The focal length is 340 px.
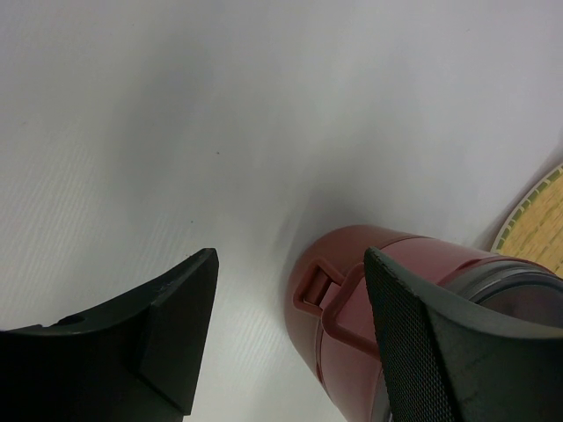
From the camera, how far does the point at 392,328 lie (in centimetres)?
10.9

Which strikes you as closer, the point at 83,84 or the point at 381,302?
the point at 381,302

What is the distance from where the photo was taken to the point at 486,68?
1.212 ft

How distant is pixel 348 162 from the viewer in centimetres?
32.7

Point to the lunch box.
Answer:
(352, 299)

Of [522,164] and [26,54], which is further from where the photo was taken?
[522,164]

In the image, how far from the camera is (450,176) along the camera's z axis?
368 millimetres

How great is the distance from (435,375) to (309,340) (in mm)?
182

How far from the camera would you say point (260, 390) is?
32.1cm

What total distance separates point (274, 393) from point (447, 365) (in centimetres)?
29.7

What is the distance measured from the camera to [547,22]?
39.2cm

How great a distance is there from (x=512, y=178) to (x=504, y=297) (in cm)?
29.9

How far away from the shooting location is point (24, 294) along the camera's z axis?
9.88 inches

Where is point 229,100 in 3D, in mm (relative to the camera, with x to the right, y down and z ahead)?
(-47, -92, 285)

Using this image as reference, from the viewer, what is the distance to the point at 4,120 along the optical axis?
237 mm

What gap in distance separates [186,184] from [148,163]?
3.3 cm

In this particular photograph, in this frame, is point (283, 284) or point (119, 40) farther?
point (283, 284)

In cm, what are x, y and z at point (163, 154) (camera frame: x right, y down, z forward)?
(-9.8, -4.6, 27.3)
